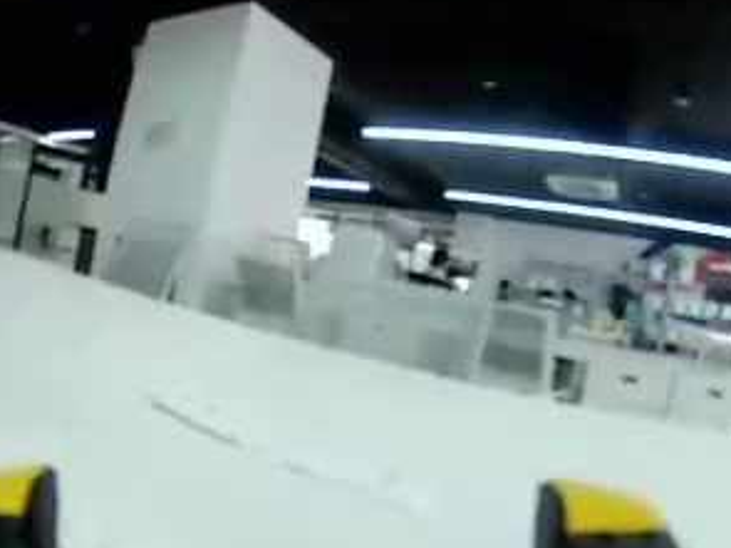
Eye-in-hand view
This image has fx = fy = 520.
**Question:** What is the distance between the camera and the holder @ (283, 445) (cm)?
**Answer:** The range from the camera to the holder @ (283, 445) is 47.1 cm.

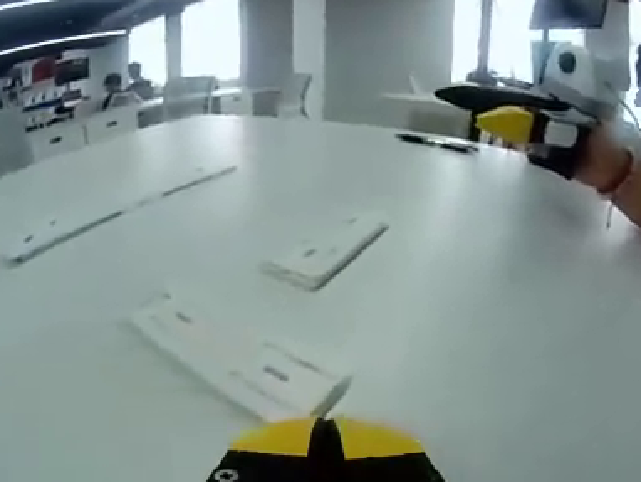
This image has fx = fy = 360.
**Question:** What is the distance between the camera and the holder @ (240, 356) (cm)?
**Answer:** The range from the camera to the holder @ (240, 356) is 15.4 cm.

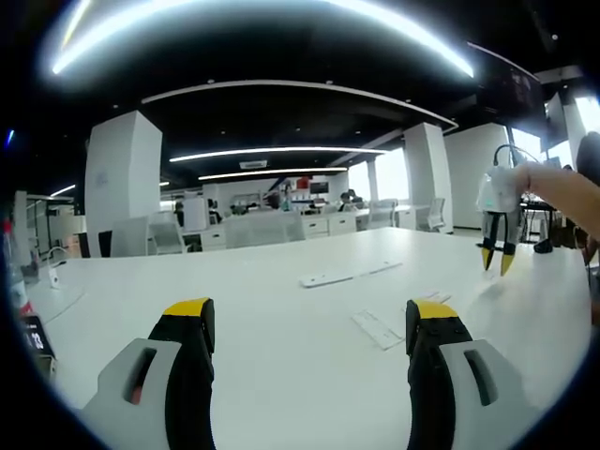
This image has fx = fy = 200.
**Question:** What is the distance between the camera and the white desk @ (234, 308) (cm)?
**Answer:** The range from the camera to the white desk @ (234, 308) is 41.8 cm.

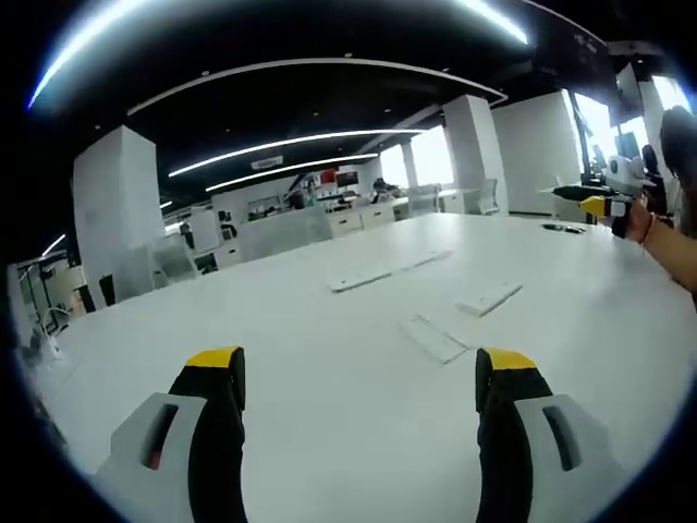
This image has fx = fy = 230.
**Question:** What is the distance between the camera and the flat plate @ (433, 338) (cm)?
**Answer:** The range from the camera to the flat plate @ (433, 338) is 24.1 cm.

